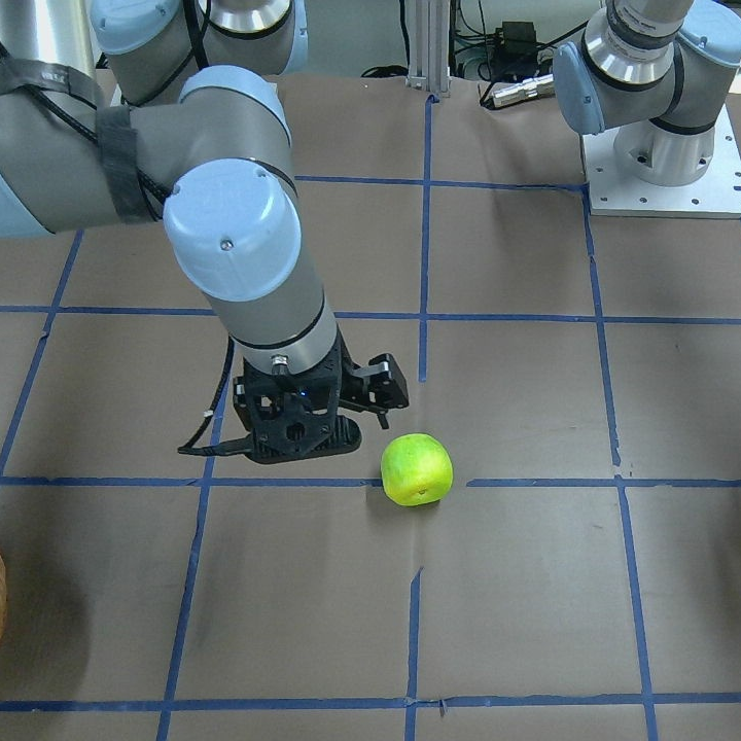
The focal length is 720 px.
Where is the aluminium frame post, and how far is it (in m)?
(427, 21), 1.088 m
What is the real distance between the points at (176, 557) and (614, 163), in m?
0.824
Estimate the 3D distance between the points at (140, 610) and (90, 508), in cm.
14.0
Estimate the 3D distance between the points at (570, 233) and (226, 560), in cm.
64.1
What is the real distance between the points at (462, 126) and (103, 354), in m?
0.635
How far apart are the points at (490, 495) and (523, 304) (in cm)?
28.4
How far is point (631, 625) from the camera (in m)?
0.781
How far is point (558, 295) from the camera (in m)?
0.996
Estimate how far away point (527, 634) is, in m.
0.771
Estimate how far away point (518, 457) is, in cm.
87.3
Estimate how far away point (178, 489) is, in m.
0.834
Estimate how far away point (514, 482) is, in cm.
86.0
